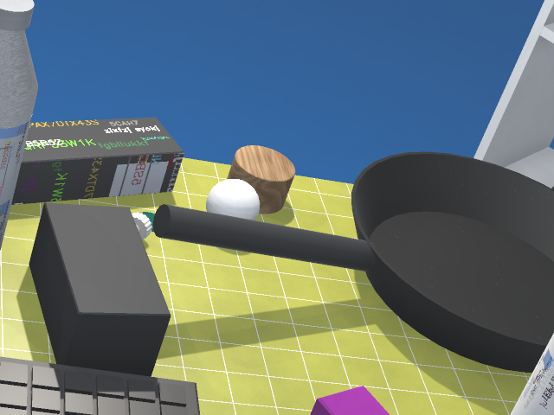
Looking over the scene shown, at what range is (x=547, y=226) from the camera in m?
1.09

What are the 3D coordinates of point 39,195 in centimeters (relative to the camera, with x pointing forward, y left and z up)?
(93.4, 16.8, 0.8)

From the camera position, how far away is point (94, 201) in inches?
37.82

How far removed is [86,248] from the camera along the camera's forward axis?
0.82 metres

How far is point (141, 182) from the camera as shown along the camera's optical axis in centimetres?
97.9

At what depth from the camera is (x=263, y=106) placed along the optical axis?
294.8 cm

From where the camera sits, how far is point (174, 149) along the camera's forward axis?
0.98 meters

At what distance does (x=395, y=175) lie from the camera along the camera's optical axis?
1.06m

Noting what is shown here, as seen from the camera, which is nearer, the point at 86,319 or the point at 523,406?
the point at 86,319

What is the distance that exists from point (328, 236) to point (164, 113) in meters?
1.91

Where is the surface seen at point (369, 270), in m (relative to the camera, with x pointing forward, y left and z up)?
(0.943, -0.066, -0.045)

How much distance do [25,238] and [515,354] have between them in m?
0.35

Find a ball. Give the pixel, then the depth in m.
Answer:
(234, 200), 0.955 m

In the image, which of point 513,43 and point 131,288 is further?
point 513,43

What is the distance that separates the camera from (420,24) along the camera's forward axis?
3606 mm

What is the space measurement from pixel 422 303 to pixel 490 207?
20.9 centimetres

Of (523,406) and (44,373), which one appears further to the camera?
(523,406)

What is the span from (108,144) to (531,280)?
0.35 m

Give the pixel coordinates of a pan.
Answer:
(435,243)
